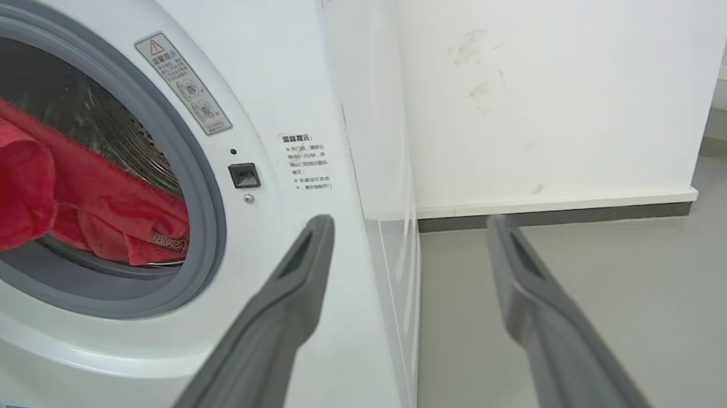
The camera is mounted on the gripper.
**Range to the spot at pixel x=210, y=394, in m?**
approx. 0.065 m

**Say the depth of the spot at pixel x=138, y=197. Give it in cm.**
approx. 41.9 cm

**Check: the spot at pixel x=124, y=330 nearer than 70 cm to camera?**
yes

